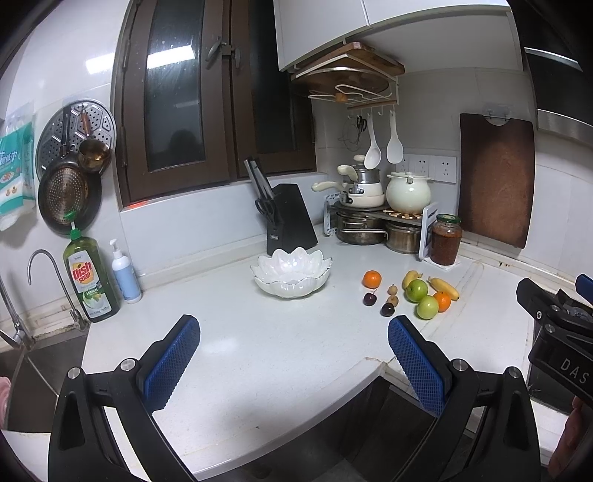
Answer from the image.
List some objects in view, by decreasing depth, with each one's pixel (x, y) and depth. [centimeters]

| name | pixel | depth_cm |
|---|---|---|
| stainless steel pot | [352, 228] | 77.5 |
| stainless steel pot | [365, 176] | 74.0 |
| black knife block | [292, 228] | 73.3 |
| stainless steel pot | [401, 238] | 69.7 |
| white lotus bowl | [298, 273] | 61.4 |
| glass jar | [447, 231] | 56.2 |
| orange fruit | [371, 279] | 52.6 |
| yellow banana | [411, 275] | 52.5 |
| yellow banana | [438, 284] | 47.6 |
| green apple | [417, 289] | 44.3 |
| orange fruit | [444, 300] | 40.2 |
| green apple | [428, 307] | 38.8 |

